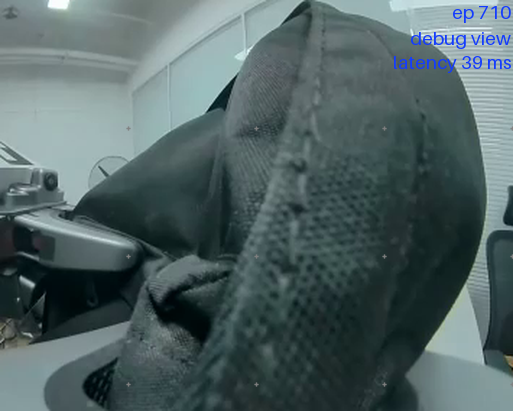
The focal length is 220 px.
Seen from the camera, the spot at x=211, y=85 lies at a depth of 1.71 m.
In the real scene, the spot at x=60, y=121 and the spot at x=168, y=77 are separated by 1.64 m, point to point.
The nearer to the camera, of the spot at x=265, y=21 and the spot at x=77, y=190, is the spot at x=265, y=21.
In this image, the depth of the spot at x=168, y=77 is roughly 2.08 m.
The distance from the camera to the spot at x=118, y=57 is 2.23 m.
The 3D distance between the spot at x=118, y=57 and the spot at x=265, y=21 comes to 2.19 m.
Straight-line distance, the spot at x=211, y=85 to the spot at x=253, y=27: 0.58 m.
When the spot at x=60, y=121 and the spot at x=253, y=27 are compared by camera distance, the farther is the spot at x=60, y=121.
